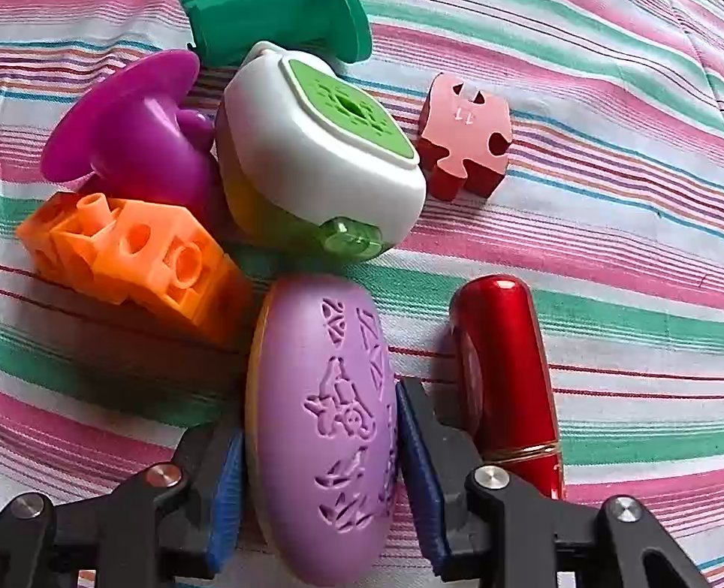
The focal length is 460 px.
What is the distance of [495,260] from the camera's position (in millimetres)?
147

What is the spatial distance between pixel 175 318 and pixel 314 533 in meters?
0.057

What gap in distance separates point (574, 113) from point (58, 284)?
210 millimetres

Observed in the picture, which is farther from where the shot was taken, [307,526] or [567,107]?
[567,107]

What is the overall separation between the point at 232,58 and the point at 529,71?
0.429 feet

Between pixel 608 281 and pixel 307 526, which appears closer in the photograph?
pixel 307 526

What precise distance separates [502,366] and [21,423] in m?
0.135

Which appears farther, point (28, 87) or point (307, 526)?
point (28, 87)

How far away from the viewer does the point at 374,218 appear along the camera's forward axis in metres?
0.105

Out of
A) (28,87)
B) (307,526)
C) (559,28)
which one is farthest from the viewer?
(559,28)

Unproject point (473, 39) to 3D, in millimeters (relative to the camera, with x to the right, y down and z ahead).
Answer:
(53, -115, 184)

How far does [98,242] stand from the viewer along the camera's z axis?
9.2 centimetres

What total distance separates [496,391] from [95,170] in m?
0.121

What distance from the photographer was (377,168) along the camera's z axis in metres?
0.100

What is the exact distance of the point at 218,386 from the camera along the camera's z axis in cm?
11.9

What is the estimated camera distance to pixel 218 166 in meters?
0.110

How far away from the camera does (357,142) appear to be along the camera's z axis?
9.8cm

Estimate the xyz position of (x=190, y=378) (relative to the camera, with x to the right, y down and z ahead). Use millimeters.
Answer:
(-46, 24, 118)

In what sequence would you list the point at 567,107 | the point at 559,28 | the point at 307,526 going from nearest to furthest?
the point at 307,526
the point at 567,107
the point at 559,28

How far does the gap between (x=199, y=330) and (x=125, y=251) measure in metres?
0.026

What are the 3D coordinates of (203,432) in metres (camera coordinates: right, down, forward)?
(-0.034, 0.031, 0.093)

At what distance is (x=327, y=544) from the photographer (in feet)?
0.283

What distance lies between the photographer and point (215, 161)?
11.5cm
